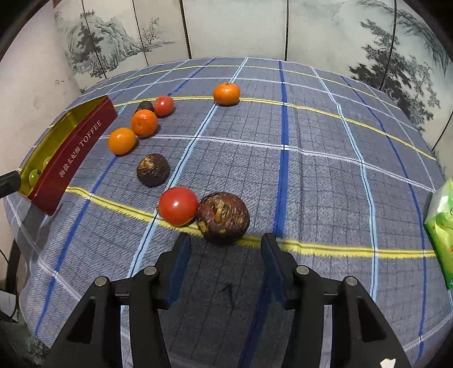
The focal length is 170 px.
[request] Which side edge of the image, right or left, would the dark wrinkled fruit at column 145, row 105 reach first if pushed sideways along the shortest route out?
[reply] left
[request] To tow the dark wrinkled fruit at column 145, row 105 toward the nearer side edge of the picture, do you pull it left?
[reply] yes
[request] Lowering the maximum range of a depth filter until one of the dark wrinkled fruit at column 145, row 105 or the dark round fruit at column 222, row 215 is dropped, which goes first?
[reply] the dark wrinkled fruit
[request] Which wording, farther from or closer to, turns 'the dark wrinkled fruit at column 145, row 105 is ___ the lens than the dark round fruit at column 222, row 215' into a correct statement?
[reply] farther from
